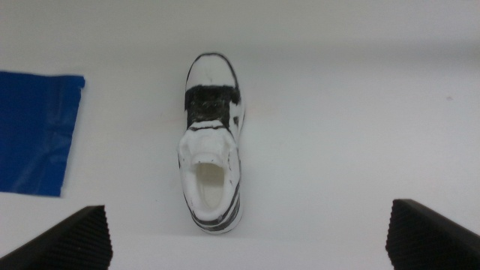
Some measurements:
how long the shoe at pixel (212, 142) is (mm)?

165 mm

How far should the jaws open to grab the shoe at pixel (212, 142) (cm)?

4.6 cm

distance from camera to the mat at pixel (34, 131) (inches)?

13.9 in

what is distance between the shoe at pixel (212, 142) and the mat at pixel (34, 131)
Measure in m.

0.213 m

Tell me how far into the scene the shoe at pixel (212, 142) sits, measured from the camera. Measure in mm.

258 mm

